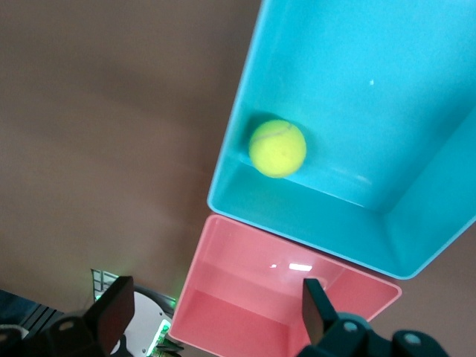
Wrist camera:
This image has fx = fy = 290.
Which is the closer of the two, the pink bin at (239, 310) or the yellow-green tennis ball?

yellow-green tennis ball

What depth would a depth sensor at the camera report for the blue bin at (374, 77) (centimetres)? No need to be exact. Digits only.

30

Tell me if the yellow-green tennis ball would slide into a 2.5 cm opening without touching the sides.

No.

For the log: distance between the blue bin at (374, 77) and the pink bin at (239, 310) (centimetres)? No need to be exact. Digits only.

48

